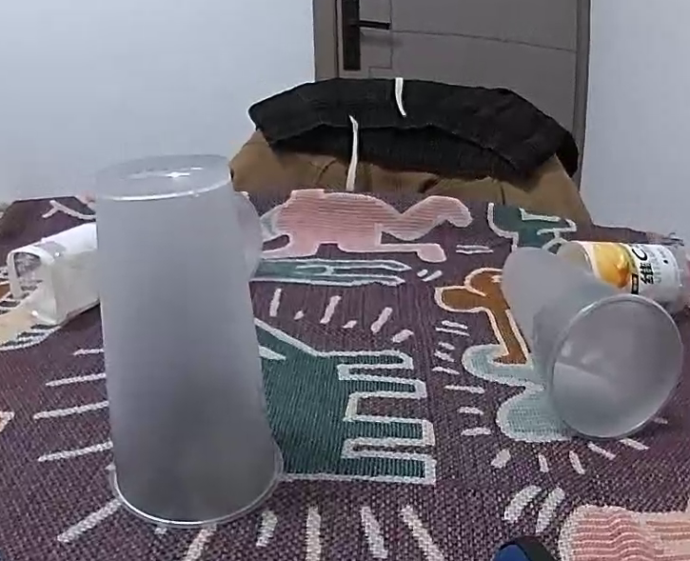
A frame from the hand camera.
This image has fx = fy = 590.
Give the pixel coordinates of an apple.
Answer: No apple in view
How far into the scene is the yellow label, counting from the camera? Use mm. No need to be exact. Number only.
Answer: 450
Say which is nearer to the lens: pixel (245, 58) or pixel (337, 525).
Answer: pixel (337, 525)
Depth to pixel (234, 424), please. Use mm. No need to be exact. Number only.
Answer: 243
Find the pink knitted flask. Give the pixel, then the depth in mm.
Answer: Not in this picture
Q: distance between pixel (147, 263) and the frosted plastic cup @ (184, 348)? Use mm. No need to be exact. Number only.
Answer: 37
